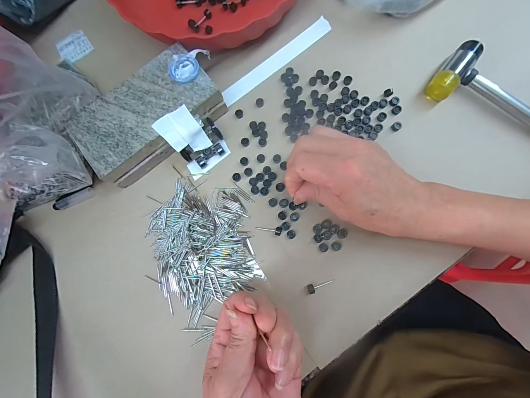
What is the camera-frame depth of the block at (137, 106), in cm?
25.6
